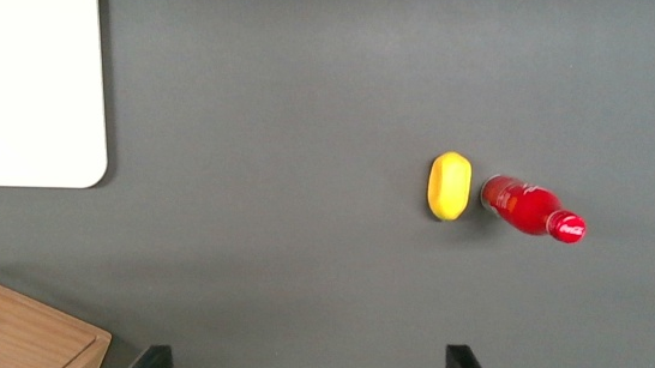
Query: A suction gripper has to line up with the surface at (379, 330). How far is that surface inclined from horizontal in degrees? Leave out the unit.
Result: 0
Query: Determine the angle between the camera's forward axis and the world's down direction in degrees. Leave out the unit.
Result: 7
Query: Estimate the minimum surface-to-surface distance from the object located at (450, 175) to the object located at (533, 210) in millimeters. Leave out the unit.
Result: 19
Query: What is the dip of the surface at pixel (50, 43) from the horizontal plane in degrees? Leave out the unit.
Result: 0
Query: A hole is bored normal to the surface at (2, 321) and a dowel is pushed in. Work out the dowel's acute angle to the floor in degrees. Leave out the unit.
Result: 3
